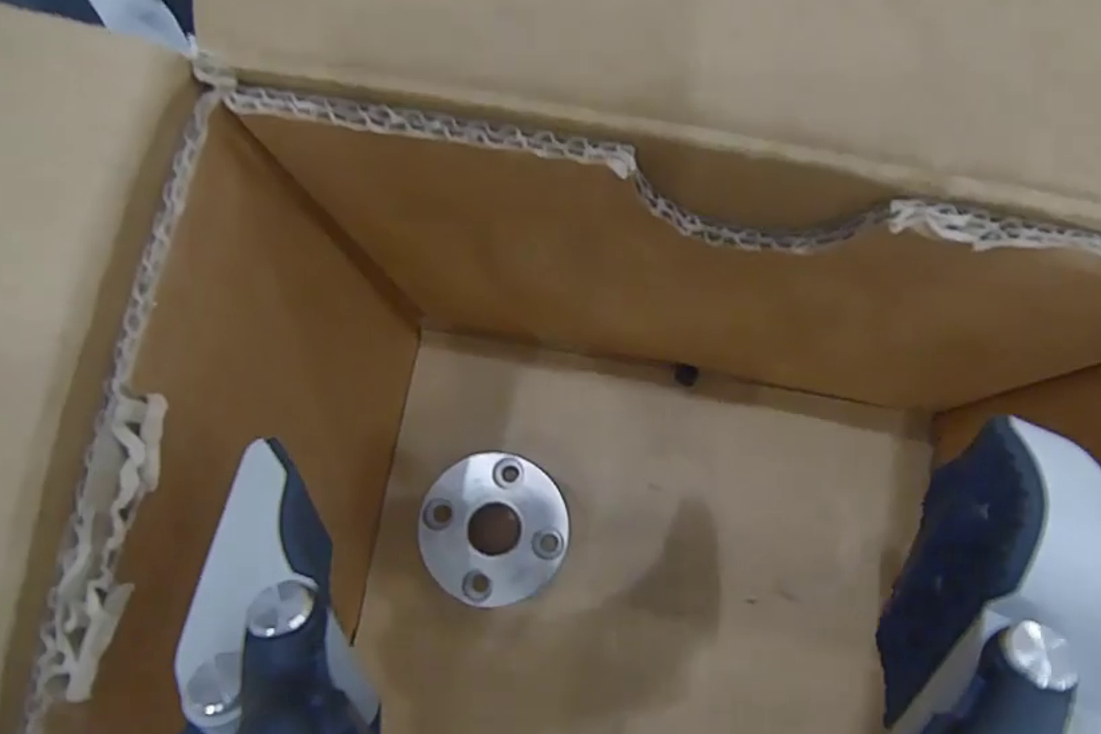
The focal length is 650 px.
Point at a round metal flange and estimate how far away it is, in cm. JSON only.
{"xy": [492, 521], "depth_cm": 24.9}
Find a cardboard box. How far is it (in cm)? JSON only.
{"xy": [903, 83], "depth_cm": 10.9}
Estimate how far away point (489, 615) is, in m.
0.252
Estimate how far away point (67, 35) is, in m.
0.109
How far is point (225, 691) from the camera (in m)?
0.081
